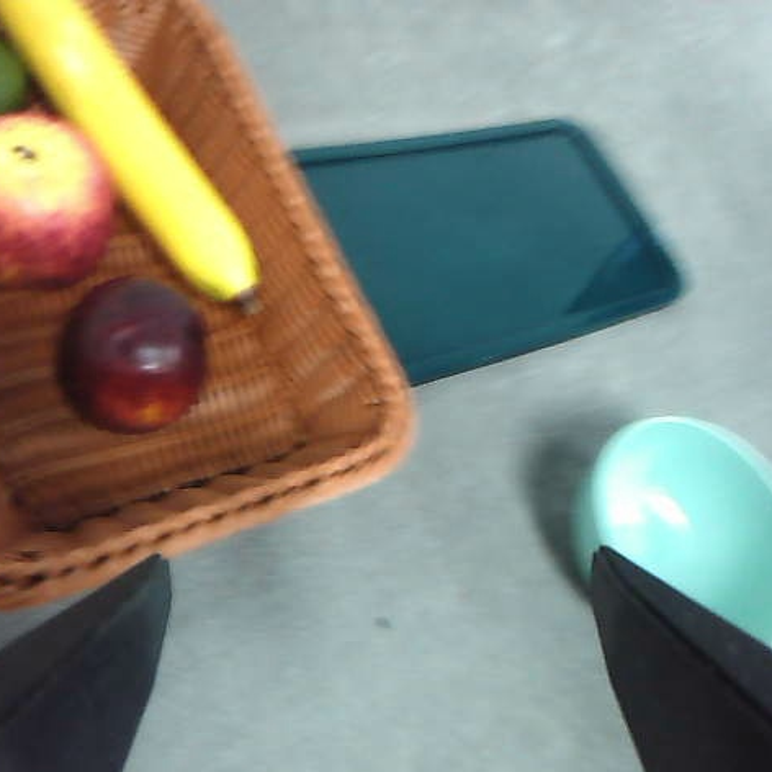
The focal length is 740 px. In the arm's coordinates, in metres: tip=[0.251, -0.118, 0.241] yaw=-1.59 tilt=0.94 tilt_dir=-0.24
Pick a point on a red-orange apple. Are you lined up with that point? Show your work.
Red-orange apple: at (25, 197)
Going straight down, the gripper lands at: (232, 739)
Gap right in the picture ≈ -0.111 m
Gap up in the picture ≈ 0.185 m
Picture right, in the arm's axes = (cos(yaw), sin(yaw)) = (cos(-1.59), sin(-1.59)) = (-0.019, -1.000)
Picture up, in the arm's axes = (-sin(yaw), cos(yaw)) = (1.000, -0.019)
Move = gap right × picture right + gap up × picture up = -0.111 × (-0.019, -1.000) + 0.185 × (1.000, -0.019) = (0.187, 0.107) m
New position = tip + move = (0.251, -0.118) + (0.187, 0.107) = (0.438, -0.011) m
Length of the move = √(0.187² + 0.107²) = 0.215 m
Lined up (within 0.02 m)? 0.215 ≥ 0.02, so no
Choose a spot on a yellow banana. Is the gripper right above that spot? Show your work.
Yellow banana: at (128, 138)
Going straight down, the gripper lands at: (232, 739)
Gap right in the picture ≈ -0.082 m
Gap up in the picture ≈ 0.247 m
Picture right, in the arm's axes = (cos(yaw), sin(yaw)) = (cos(-1.59), sin(-1.59)) = (-0.019, -1.000)
Picture up, in the arm's axes = (-sin(yaw), cos(yaw)) = (1.000, -0.019)
Move = gap right × picture right + gap up × picture up = -0.082 × (-0.019, -1.000) + 0.247 × (1.000, -0.019) = (0.249, 0.077) m
New position = tip + move = (0.251, -0.118) + (0.249, 0.077) = (0.500, -0.041) m
Length of the move = √(0.249² + 0.077²) = 0.261 m
Lined up (within 0.02 m)? 0.261 ≥ 0.02, so no
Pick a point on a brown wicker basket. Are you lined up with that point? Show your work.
Brown wicker basket: at (341, 444)
Going straight down, the gripper lands at: (232, 739)
Gap right in the picture ≈ 0.031 m
Gap up in the picture ≈ 0.115 m
Picture right, in the arm's axes = (cos(yaw), sin(yaw)) = (cos(-1.59), sin(-1.59)) = (-0.019, -1.000)
Picture up, in the arm's axes = (-sin(yaw), cos(yaw)) = (1.000, -0.019)
Move = gap right × picture right + gap up × picture up = 0.031 × (-0.019, -1.000) + 0.115 × (1.000, -0.019) = (0.114, -0.033) m
New position = tip + move = (0.251, -0.118) + (0.114, -0.033) = (0.365, -0.151) m
Length of the move = √(0.114² + (-0.033)²) = 0.119 m
Lined up (within 0.02 m)? 0.119 ≥ 0.02, so no
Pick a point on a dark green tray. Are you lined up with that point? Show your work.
Dark green tray: at (486, 246)
Going straight down, the gripper lands at: (232, 739)
Gap right in the picture ≈ 0.130 m
Gap up in the picture ≈ 0.288 m
Picture right, in the arm's axes = (cos(yaw), sin(yaw)) = (cos(-1.59), sin(-1.59)) = (-0.019, -1.000)
Picture up, in the arm's axes = (-sin(yaw), cos(yaw)) = (1.000, -0.019)
Move = gap right × picture right + gap up × picture up = 0.130 × (-0.019, -1.000) + 0.288 × (1.000, -0.019) = (0.286, -0.135) m
New position = tip + move = (0.251, -0.118) + (0.286, -0.135) = (0.537, -0.253) m
Length of the move = √(0.286² + (-0.135)²) = 0.316 m
Lined up (within 0.02 m)? 0.316 ≥ 0.02, so no
